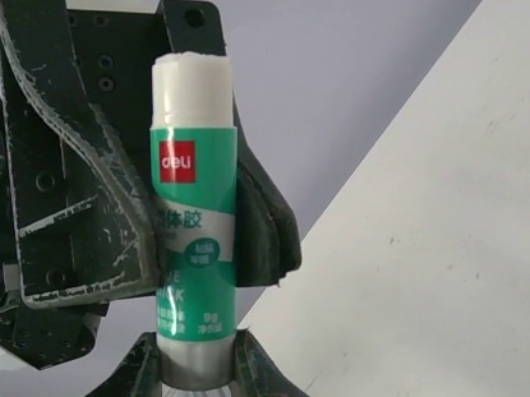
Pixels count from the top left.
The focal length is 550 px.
Query: Check the length of the glue stick.
A. 74 millimeters
B. 48 millimeters
C. 32 millimeters
D. 21 millimeters
Result: A
Query: Depth of the white cap from the viewer?
A. 226 millimeters
B. 115 millimeters
C. 59 millimeters
D. 30 millimeters
Result: B
Query: Please work out how wide the glue stick is.
Result: 17 millimeters
Query: How wide should I open the fingers to get around the white cap?
Result: 17 millimeters
Query: Camera distance of the glue stick?
A. 233 millimeters
B. 465 millimeters
C. 116 millimeters
D. 58 millimeters
Result: C
Query: What is the true 3D distance from the white cap at (189, 74) to the glue stick at (193, 132)?
Result: 12 millimeters
